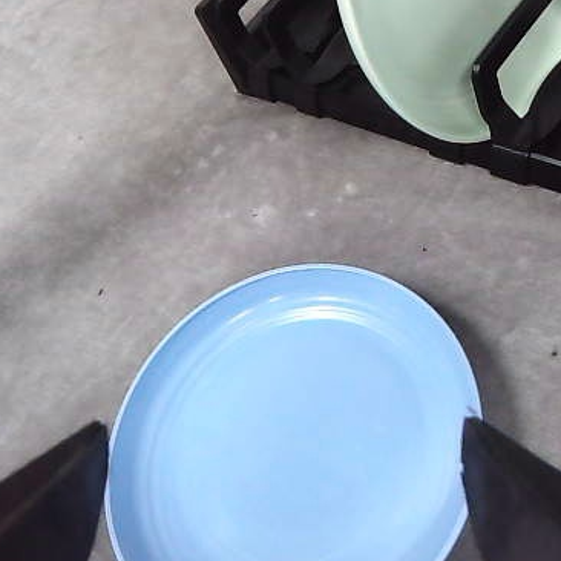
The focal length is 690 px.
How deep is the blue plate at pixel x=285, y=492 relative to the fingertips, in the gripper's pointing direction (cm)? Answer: 17.9 centimeters.
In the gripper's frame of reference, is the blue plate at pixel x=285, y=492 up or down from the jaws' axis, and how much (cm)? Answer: 15.4 centimeters down.
